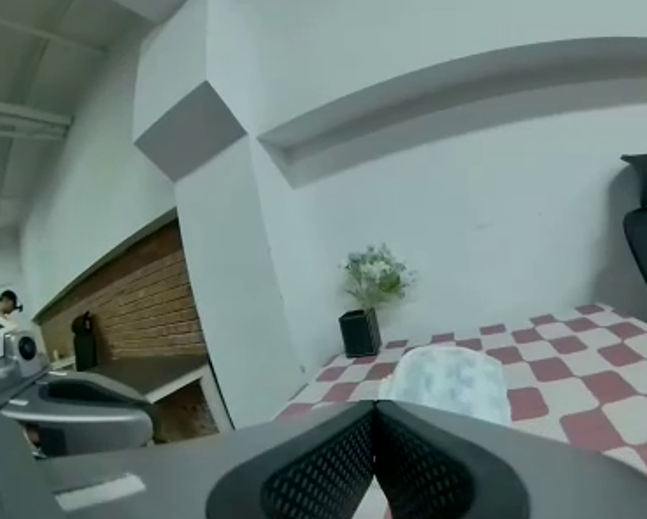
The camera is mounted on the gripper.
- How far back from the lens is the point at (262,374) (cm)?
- It's 83.7 centimetres away.
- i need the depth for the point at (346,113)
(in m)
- The camera is 0.771 metres from the point at (346,113).
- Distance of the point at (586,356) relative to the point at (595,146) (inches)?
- Somewhere around 25.2 inches.
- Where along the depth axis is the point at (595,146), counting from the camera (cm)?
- Somewhere near 49.0 centimetres.
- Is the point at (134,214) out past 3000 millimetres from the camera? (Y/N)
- N
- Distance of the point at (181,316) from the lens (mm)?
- The depth is 1360 millimetres.
